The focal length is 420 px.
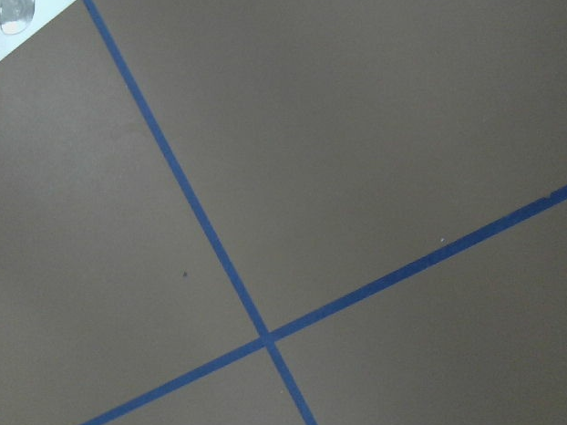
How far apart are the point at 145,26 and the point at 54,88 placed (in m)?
0.12

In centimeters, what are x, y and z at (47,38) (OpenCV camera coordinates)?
(-25.3, -18.7, 45.1)

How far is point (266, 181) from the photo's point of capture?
0.40m

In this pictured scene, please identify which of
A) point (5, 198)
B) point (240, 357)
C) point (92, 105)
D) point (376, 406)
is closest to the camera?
point (376, 406)

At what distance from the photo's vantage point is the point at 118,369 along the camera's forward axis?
437 mm

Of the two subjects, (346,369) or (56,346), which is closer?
(346,369)

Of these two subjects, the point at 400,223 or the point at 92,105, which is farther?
the point at 92,105

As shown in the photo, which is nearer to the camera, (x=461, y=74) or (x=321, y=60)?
(x=461, y=74)

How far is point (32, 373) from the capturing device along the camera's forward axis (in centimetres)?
46.4

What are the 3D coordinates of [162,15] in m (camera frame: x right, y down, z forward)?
(-0.120, -0.196, 0.419)

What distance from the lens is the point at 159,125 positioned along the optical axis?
421mm

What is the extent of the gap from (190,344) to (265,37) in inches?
11.93

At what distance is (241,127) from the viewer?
1.315 feet

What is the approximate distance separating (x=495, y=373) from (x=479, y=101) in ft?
0.74

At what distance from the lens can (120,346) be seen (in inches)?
17.17

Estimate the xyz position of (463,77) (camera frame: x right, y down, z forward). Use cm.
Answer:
(15.1, -11.3, 35.5)

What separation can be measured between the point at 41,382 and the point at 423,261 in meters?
0.42

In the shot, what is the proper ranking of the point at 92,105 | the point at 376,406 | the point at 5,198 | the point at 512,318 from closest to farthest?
the point at 512,318 < the point at 376,406 < the point at 92,105 < the point at 5,198

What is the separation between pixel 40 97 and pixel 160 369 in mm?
317

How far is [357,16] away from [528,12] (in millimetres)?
137

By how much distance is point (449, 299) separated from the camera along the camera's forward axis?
0.36 m

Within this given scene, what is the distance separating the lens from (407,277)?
0.37 metres

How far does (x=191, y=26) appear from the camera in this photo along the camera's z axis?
411 millimetres
